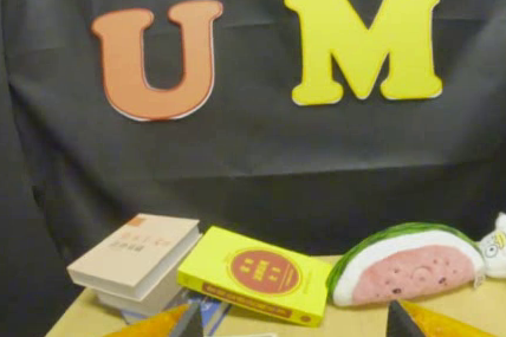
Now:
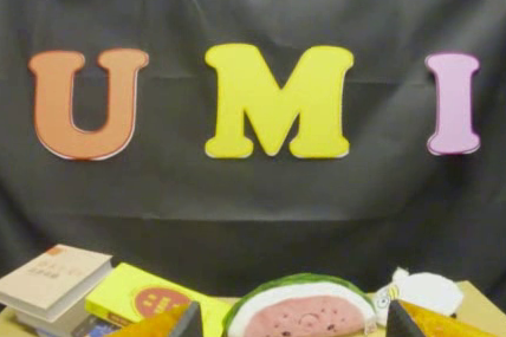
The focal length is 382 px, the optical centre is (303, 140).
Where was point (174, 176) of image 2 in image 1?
[260, 129]
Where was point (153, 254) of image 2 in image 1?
[245, 215]
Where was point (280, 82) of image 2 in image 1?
[366, 21]
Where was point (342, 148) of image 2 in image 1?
[435, 87]
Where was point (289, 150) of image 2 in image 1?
[380, 93]
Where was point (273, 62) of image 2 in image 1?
[357, 1]
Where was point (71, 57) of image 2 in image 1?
[138, 15]
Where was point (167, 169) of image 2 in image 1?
[252, 122]
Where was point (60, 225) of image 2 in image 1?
[141, 192]
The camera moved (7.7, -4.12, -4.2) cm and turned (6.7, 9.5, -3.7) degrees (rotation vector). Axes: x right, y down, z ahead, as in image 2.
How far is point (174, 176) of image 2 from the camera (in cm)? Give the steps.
Match in image 1: (260, 129)
Lens distortion: too large to triangulate
Estimated depth: about 87.3 cm
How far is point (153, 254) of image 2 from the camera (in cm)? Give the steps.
Match in image 1: (245, 215)
Lens distortion: too large to triangulate
Estimated depth: about 87.3 cm
